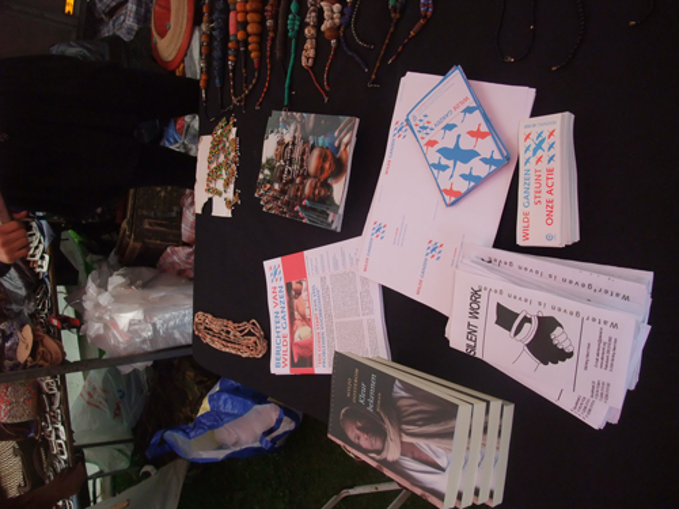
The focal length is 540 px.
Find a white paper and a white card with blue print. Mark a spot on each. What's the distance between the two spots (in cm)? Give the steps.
White paper: at (418, 206), depth ≈ 63.4 cm
White card with blue print: at (456, 137), depth ≈ 59.4 cm
Offset across the image ≈ 8.2 cm
Depth offset = 63.4 - 59.4 = 4.0 cm
Distance = √(offset across the image² + depth offset²) = √(8.2² + 4.0²) = 9.1 cm
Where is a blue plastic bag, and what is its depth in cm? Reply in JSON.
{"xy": [230, 426], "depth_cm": 121.4}
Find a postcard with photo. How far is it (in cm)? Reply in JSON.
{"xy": [307, 166], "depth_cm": 73.6}
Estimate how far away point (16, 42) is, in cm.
151.5
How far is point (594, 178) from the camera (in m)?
0.529
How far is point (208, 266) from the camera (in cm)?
94.8
